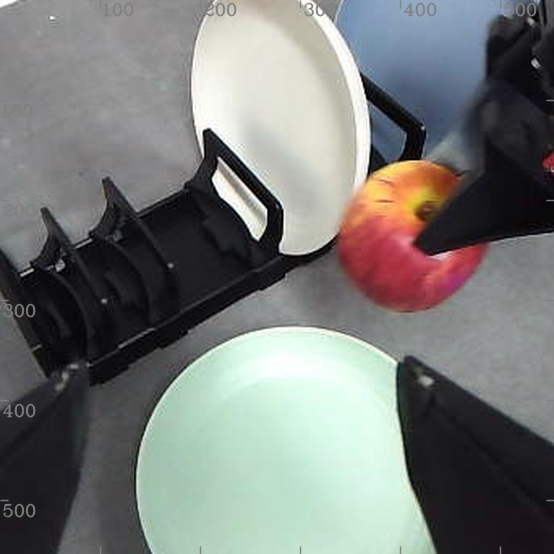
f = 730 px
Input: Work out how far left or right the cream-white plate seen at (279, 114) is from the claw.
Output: Right: 27 mm
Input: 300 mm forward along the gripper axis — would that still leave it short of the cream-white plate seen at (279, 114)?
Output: Yes
